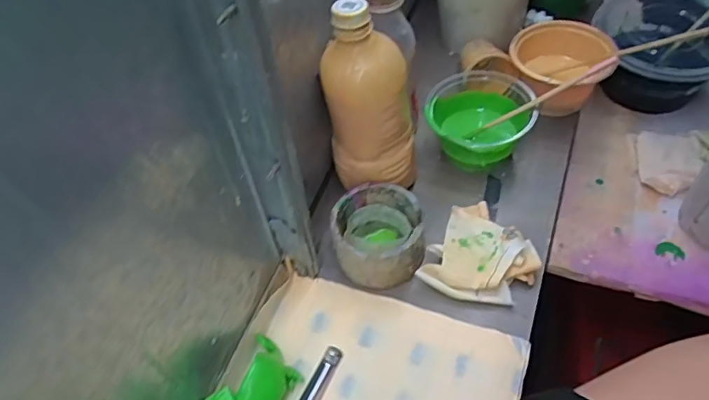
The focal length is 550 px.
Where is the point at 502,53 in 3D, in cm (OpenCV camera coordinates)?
(17.6, -17.4, 65.0)

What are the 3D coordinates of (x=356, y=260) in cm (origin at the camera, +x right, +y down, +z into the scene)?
(0.2, 5.5, 50.3)

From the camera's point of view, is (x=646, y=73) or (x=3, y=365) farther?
(x=646, y=73)

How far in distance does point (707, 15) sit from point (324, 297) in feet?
2.016

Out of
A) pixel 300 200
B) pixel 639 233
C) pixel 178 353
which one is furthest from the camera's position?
pixel 639 233

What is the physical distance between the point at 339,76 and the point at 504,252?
0.744 feet

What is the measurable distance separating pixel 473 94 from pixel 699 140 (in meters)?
0.290

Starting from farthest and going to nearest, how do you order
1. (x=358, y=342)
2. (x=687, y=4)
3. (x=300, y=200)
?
(x=687, y=4), (x=358, y=342), (x=300, y=200)

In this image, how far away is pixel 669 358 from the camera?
31.5 centimetres

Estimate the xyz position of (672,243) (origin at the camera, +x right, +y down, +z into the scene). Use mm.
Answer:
(349, 48, 598)

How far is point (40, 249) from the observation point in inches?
17.00

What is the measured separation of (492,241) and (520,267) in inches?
1.45

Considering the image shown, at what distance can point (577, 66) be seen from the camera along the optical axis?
0.655 meters

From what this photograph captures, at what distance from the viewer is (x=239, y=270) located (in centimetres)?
46.1

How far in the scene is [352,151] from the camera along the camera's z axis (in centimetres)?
53.7

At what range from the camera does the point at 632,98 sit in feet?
2.318

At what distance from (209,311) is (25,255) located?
0.154 m

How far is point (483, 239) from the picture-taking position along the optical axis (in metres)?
0.535

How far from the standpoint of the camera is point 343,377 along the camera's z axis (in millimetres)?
484

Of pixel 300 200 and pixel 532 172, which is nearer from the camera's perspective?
pixel 300 200

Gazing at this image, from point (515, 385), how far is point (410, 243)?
5.92 inches

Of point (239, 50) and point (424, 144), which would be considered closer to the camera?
point (239, 50)

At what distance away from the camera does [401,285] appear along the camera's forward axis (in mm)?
521
